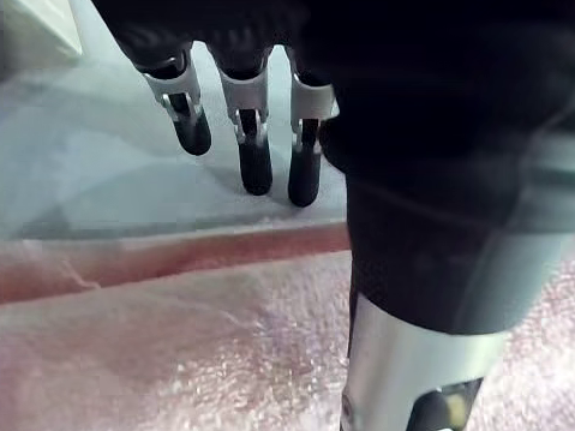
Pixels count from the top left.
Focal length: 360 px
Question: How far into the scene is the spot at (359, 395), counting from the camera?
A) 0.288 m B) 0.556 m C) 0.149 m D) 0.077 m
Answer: D

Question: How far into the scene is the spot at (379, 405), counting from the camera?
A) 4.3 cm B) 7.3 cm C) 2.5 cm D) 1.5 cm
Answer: B

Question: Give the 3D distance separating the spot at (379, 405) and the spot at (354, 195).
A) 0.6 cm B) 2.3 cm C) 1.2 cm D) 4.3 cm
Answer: D

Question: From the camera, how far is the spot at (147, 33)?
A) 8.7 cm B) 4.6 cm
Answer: A

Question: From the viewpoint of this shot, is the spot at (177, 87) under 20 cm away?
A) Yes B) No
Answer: A

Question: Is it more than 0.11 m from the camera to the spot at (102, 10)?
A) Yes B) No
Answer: B

